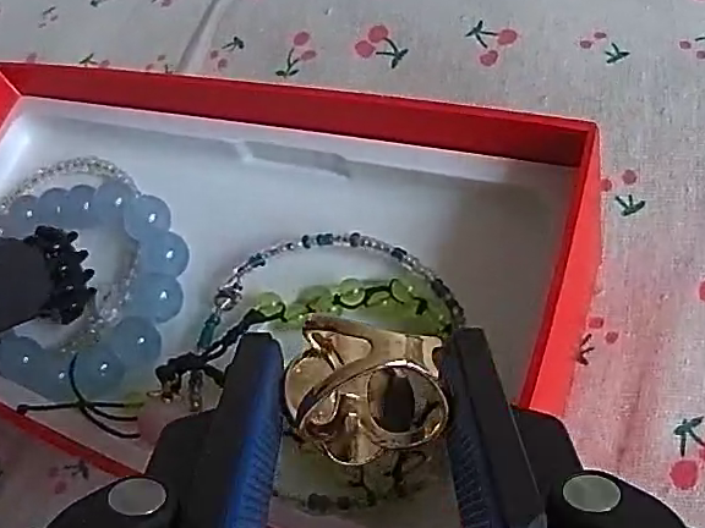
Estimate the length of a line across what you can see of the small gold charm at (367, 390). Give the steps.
True span ≈ 2.5 cm
Opposite edges: (352, 467), (381, 327)
Apparent span = √((381 − 352)² + (467 − 327)²) = 143 px
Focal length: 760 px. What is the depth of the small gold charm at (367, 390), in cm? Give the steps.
Depth = focal length × true span / apparent span = 760 × 2.5 / 143 = 13.3 cm
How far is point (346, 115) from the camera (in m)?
0.169
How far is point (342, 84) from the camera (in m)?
0.234
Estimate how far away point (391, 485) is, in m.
0.128
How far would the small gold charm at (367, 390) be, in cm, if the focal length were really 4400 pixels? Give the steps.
Depth = focal length × true span / apparent span = 4400 × 2.5 / 143 = 76.9 cm
